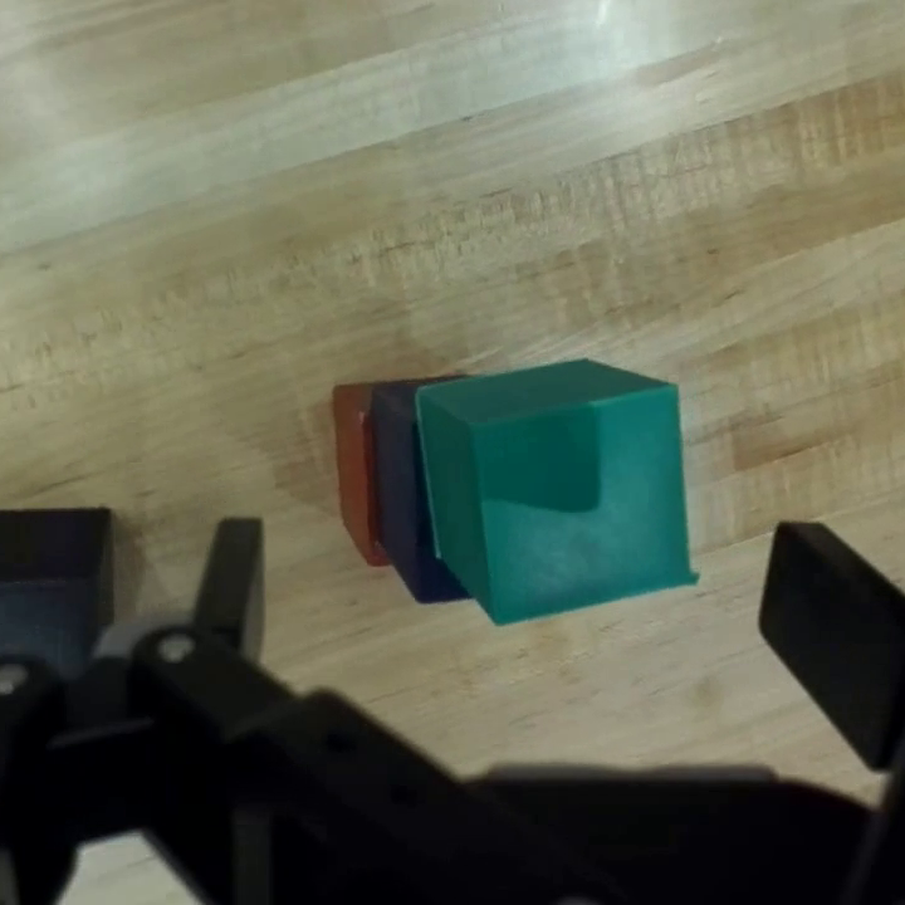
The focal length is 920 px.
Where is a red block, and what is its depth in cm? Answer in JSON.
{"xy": [350, 397], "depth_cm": 30.3}
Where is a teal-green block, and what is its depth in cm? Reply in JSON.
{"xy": [556, 492], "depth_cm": 18.4}
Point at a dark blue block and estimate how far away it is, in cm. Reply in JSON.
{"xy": [400, 469], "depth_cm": 23.9}
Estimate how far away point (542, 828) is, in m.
0.084
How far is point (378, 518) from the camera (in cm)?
27.8
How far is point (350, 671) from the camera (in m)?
0.349
